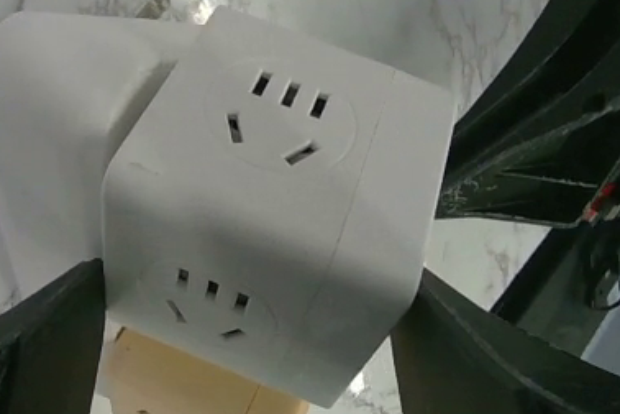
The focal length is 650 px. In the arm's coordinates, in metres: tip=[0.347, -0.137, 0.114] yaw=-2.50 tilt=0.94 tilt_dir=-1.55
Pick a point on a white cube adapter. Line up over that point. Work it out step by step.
White cube adapter: at (271, 184)
Spot straight below the gripper: (243, 272)
Error right in the picture ≈ -0.011 m, ignoring height (the point only appears right of the landing spot because of the viewpoint)
Error up in the picture ≈ 0.024 m
Picture right, in the arm's axes = (cos(yaw), sin(yaw)) = (cos(-2.50), sin(-2.50)) = (-0.801, -0.598)
Picture up, in the arm's axes = (-sin(yaw), cos(yaw)) = (0.598, -0.801)
Move = error right * picture right + error up * picture up = -0.011 * (-0.801, -0.598) + 0.024 * (0.598, -0.801) = (0.023, -0.013) m
Goal = tip + move = (0.347, -0.137) + (0.023, -0.013) = (0.370, -0.150) m
Distance to move = sqrt(0.023^2 + (-0.013)^2) = 0.026 m
Lined up to begin with (within 0.02 m)? 0.026 >= 0.02, so no
